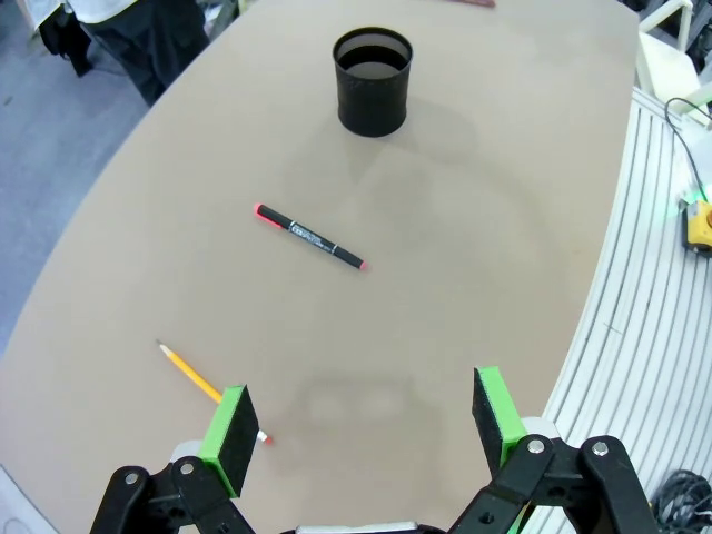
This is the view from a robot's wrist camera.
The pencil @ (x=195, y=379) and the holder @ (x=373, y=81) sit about 0.344 m from each other.
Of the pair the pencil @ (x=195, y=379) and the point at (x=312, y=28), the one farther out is the point at (x=312, y=28).
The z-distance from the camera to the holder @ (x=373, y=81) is 0.363 m.
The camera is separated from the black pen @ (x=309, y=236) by 0.412 m.
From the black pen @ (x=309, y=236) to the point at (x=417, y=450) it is 0.238 m.
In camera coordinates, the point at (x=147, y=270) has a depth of 0.416 m.
